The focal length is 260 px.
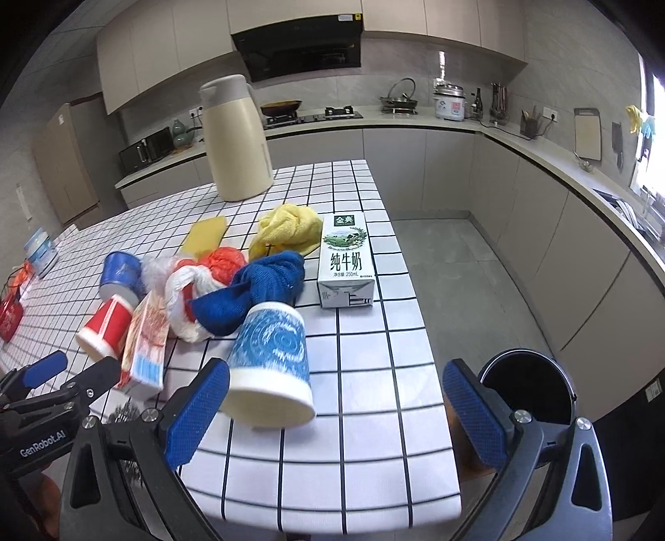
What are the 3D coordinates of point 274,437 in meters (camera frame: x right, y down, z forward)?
(-0.047, 0.116, 0.168)

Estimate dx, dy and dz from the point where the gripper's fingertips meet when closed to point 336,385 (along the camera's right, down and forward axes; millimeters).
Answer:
(0, 45, 68)

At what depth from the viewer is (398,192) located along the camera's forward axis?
1.753 m

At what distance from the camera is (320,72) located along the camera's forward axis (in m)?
1.491

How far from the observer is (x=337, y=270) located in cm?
23.7

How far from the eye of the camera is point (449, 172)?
160.5 centimetres

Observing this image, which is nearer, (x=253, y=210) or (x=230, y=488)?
(x=230, y=488)

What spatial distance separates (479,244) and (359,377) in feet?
6.066

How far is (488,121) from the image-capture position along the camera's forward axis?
1583mm

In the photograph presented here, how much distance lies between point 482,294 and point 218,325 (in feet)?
4.941

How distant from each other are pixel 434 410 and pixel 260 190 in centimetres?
48.1

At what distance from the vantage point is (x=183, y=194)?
57.9cm

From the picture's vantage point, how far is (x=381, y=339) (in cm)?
22.6

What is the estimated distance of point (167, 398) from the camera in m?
0.191

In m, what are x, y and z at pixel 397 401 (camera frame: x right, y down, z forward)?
(0.049, 0.090, 0.182)

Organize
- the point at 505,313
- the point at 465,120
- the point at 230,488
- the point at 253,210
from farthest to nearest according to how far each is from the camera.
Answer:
the point at 465,120 > the point at 505,313 > the point at 253,210 > the point at 230,488

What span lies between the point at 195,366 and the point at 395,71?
7.501 ft

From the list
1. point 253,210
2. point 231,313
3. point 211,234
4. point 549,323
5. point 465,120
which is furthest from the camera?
point 465,120

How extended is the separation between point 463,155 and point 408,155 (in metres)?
0.424

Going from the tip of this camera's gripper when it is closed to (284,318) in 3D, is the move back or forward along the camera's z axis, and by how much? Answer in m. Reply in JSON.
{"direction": "forward", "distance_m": 0.061}

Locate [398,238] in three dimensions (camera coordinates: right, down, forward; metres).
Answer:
(0.458, -0.346, 1.771)

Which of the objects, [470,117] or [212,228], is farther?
[470,117]

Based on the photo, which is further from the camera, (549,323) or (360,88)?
(360,88)

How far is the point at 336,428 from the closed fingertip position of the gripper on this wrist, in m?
0.082

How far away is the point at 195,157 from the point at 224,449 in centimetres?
192.0

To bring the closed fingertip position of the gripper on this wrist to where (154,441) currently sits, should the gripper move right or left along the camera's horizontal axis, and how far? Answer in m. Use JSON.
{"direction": "left", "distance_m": 0.054}

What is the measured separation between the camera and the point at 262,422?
6.44 inches
